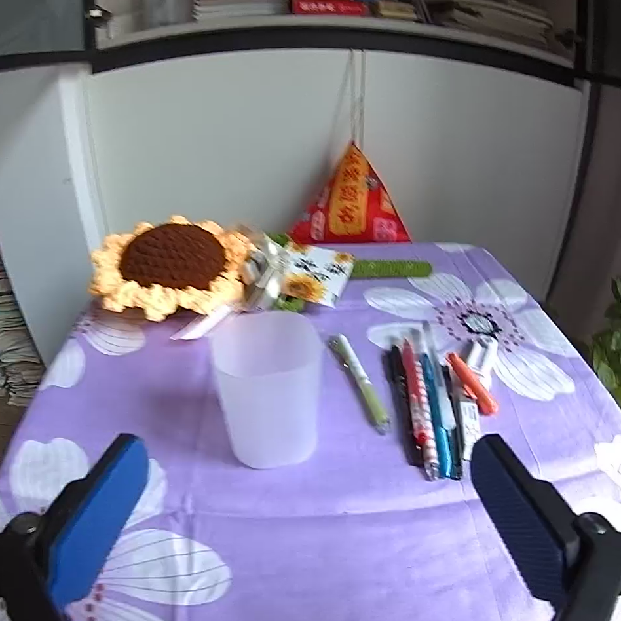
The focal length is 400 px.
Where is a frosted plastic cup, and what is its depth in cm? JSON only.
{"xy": [266, 389], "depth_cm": 23.6}
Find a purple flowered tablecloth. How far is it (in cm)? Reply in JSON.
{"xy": [312, 552], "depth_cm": 23.1}
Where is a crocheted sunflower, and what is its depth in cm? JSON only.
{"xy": [172, 270], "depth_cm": 41.7}
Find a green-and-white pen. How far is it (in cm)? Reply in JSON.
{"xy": [360, 380], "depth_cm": 35.7}
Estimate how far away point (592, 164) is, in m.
0.76
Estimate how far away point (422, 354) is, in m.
0.39
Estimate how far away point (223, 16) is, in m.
0.58
